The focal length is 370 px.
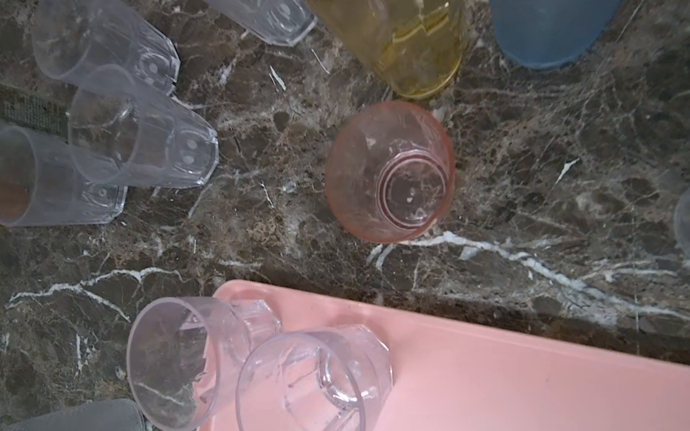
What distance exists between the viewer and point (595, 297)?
0.750ft

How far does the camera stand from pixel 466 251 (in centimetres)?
26.1

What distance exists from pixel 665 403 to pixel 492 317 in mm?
101

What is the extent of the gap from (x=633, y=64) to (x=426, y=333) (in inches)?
8.03

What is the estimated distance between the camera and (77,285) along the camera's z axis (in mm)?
425

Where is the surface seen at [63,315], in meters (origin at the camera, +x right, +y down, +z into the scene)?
(-0.335, 0.112, 0.431)

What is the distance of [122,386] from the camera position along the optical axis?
385 millimetres

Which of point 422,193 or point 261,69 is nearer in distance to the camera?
point 422,193

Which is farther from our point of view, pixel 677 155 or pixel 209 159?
pixel 209 159

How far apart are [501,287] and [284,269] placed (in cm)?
17.3

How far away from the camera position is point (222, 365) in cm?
22.5

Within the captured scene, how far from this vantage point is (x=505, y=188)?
0.255 metres

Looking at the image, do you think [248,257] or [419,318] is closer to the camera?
[419,318]

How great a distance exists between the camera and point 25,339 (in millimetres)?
458

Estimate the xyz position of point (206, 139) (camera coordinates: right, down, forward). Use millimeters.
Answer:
(-125, -63, 342)

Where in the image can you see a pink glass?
(389, 169)

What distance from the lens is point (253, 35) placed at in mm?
352

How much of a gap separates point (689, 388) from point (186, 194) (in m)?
0.404
